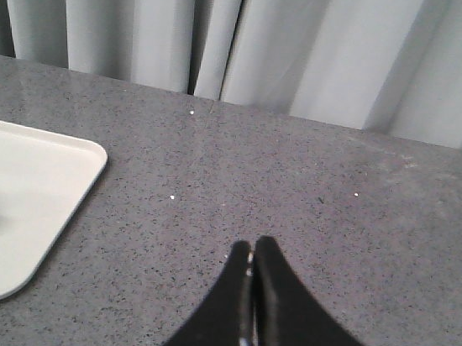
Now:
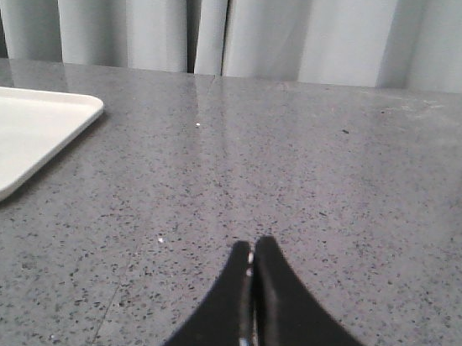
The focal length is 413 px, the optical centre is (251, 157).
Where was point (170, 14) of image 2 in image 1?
[176, 41]
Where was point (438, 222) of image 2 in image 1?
[372, 333]
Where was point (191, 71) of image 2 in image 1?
[191, 92]
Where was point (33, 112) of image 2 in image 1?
[42, 156]
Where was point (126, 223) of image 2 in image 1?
[121, 320]
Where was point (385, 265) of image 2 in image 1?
out of view
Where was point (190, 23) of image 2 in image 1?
[195, 47]
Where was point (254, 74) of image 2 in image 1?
[251, 101]
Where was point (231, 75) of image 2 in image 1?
[229, 101]
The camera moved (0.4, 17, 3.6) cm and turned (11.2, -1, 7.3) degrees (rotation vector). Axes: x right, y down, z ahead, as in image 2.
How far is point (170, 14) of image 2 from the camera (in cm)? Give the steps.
Match in image 1: (176, 41)
Lens distortion: small
Corrected for the turn = (176, 41) rotated by (-11.2, 1, -7.3) degrees = (177, 134)
Disparity in y = 134 - 14 = 120 px
Pixels from centre = 134 - 157 = -23 px
Depth = (focal length * move down - pixels from centre * move ahead) / disparity = (413 * 17 - (-23) * 3.6) / 120 = (7021 - (-82.8)) / 120 = 7103.8 / 120 = 59.2 cm
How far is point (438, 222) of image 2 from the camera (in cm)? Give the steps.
Match in image 1: (372, 333)
Lens distortion: small
Corrected for the turn = (372, 333) rotated by (-11.2, 1, -7.3) degrees = (423, 419)
Disparity in y = 419 - 222 = 197 px
Pixels from centre = 419 - 157 = 262 px
Depth = (focal length * move down - pixels from centre * move ahead) / disparity = (413 * 17 - 262 * 3.6) / 197 = (7021 - 943.2) / 197 = 6077.8 / 197 = 30.9 cm
